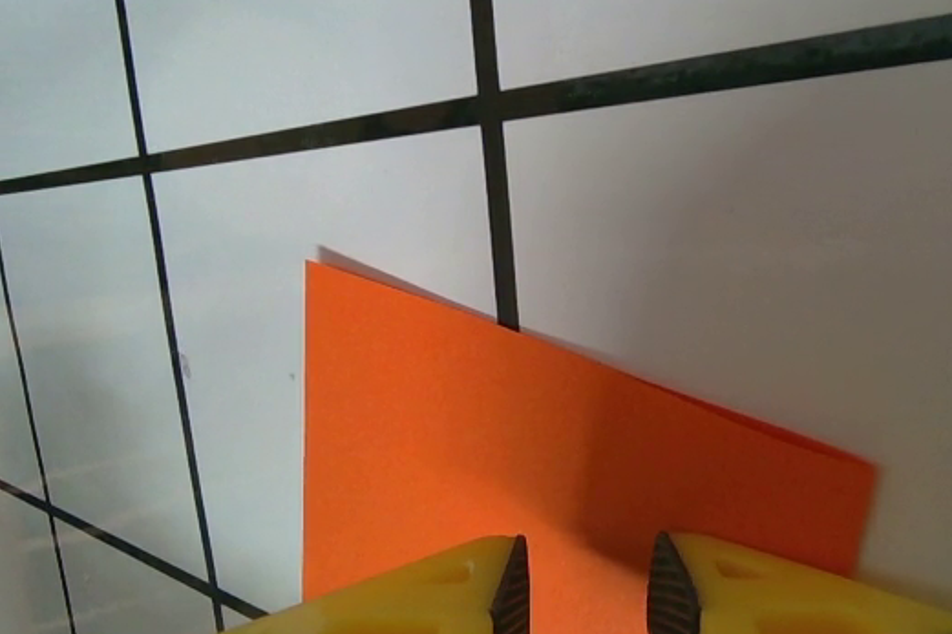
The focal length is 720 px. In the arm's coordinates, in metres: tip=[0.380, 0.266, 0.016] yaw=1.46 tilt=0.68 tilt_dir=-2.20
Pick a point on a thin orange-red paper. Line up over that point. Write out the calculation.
Thin orange-red paper: pixel (457, 428)
Where the gripper would land: (616, 555)
Gap right in the picture ≈ -0.028 m
Gap up in the picture ≈ 0.013 m
Picture right, in the arm's axes = (cos(yaw), sin(yaw)) = (cos(1.46), sin(1.46)) = (0.111, 0.994)
Picture up, in the arm's axes = (-sin(yaw), cos(yaw)) = (-0.994, 0.111)
Move = gap right × picture right + gap up × picture up = -0.028 × (0.111, 0.994) + 0.013 × (-0.994, 0.111) = (-0.016, -0.026) m
New position = tip + move = (0.380, 0.266) + (-0.016, -0.026) = (0.364, 0.240) m
Distance to move = √((-0.016)² + (-0.026)²) = 0.031 m
Lined up before moving (within 0.02 m)? 0.031 ≥ 0.02, so no
